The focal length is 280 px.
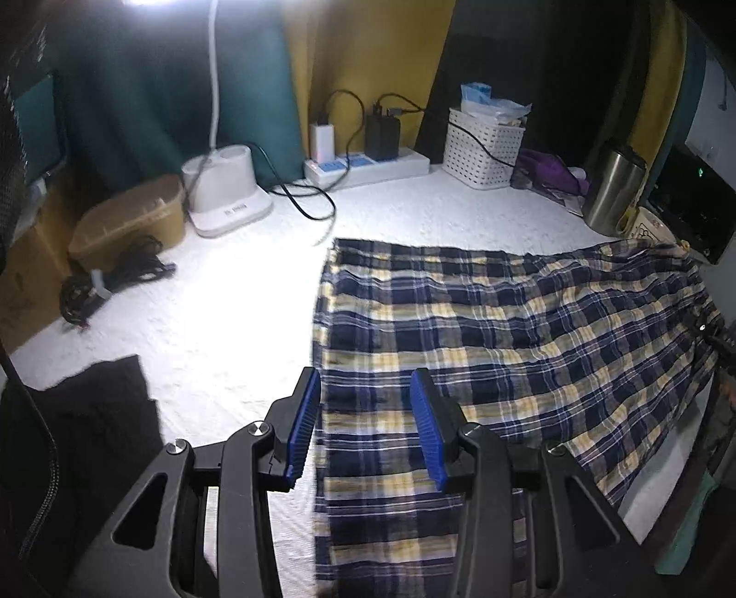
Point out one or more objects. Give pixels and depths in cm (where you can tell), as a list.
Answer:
- white-covered bench [221,313]: 21.5 cm
- plaid pants [506,331]: 21.1 cm
- black garment [92,414]

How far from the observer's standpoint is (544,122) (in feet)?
1.461

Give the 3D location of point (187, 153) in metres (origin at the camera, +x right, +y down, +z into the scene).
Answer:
(-0.231, -0.195, 0.271)

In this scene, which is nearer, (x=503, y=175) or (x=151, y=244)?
(x=151, y=244)

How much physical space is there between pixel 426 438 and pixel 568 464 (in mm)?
48

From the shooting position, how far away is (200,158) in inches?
10.81

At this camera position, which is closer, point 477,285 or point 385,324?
point 385,324

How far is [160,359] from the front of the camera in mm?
178

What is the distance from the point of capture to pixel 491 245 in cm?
30.1

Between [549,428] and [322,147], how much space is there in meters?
0.416

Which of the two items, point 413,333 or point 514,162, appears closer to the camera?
point 413,333

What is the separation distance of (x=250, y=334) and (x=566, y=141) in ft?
2.632

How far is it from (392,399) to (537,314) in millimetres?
154

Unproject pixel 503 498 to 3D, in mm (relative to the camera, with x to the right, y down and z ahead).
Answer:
(32, 45, 48)

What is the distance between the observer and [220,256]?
26.3 cm

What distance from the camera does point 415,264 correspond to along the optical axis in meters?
0.254

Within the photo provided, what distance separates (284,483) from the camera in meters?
0.063

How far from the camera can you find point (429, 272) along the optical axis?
0.248 m
